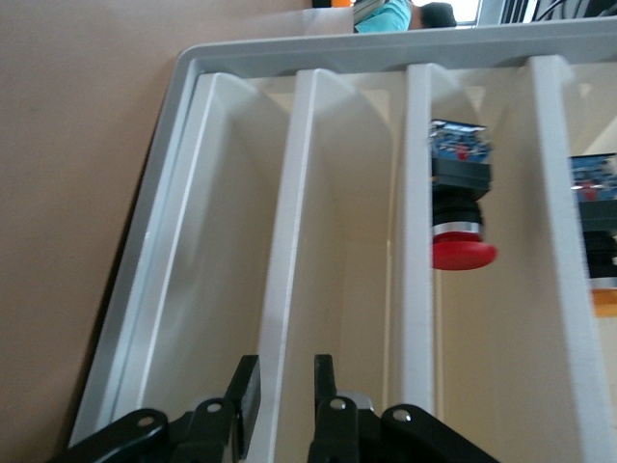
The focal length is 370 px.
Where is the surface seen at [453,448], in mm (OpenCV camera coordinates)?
(36, 54, 94)

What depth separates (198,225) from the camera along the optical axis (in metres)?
0.23

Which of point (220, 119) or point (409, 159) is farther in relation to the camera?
point (220, 119)

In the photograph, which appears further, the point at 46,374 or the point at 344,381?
the point at 344,381

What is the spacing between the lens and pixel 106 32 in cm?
17.8

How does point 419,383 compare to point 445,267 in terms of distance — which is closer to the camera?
point 419,383

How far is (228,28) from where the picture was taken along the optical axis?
1.011ft

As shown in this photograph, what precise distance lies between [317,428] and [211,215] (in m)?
0.17

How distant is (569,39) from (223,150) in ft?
0.70

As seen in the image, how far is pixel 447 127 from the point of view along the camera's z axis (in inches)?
8.03

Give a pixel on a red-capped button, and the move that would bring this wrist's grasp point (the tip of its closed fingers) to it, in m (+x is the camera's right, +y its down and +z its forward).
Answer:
(463,253), offset (0.085, -0.054, 0.019)

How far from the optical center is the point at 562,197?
0.574ft

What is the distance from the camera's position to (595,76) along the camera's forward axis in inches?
8.56

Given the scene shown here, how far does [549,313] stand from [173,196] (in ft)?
0.65

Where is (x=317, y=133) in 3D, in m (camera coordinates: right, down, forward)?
(0.004, -0.069, 0.252)

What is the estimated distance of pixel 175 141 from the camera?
0.22 meters

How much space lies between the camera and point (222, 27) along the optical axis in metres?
0.30

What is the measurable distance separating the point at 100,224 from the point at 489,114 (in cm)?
24.3
